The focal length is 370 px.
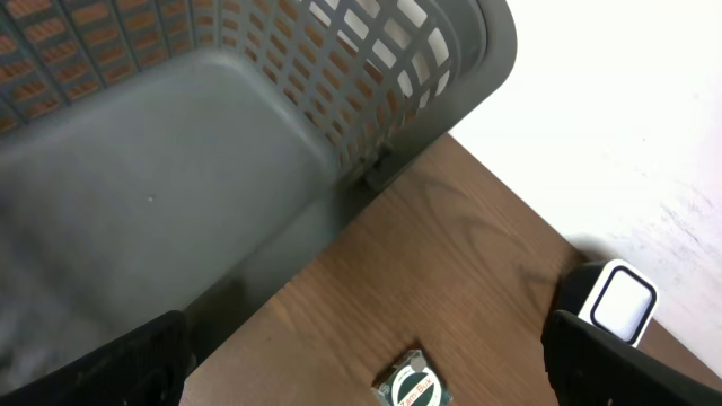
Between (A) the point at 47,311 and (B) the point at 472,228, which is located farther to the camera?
(B) the point at 472,228

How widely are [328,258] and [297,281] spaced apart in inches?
1.77

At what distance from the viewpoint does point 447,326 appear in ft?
1.475

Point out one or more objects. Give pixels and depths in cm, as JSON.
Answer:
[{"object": "small green box", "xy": [412, 387], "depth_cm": 38.7}]

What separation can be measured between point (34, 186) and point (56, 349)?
14.6cm

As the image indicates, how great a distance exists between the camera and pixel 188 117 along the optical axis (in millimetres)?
386

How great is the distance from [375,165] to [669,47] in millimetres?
342

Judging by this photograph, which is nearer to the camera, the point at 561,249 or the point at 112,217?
the point at 112,217

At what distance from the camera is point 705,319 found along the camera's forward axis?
509 millimetres

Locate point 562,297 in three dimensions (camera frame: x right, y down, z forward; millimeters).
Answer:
(274, 129, 501)

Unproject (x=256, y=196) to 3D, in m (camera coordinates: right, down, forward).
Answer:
(-0.114, -0.007, 0.392)

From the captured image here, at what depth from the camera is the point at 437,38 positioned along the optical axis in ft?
0.874

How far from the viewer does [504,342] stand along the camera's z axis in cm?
46.8

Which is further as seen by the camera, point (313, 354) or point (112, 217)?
point (313, 354)

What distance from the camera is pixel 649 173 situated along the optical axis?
0.416m

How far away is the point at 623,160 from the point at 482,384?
31.3cm

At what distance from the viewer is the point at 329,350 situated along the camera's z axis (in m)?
0.396

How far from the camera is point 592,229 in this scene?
522 millimetres
